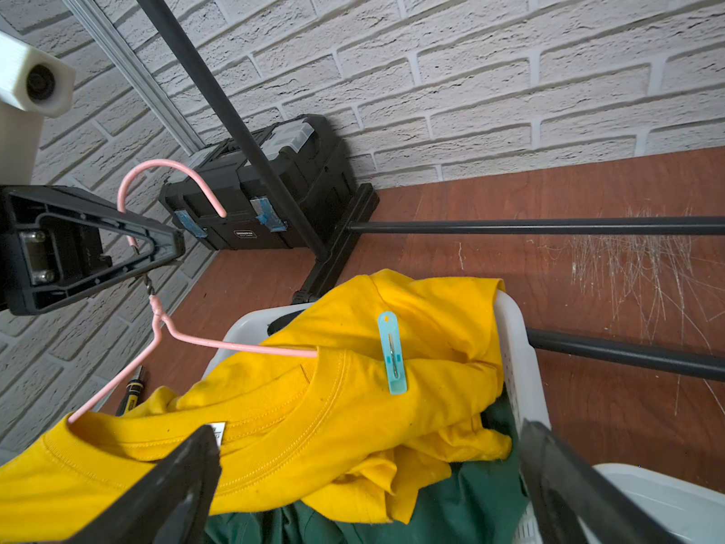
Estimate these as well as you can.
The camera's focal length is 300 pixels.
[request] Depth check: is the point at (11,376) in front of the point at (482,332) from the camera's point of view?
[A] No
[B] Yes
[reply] A
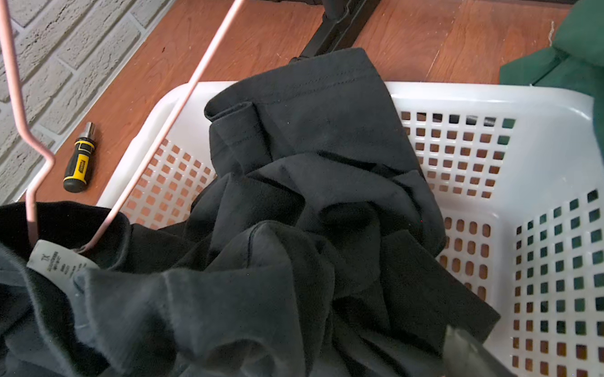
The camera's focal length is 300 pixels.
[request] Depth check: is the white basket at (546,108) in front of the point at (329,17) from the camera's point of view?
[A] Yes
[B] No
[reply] A
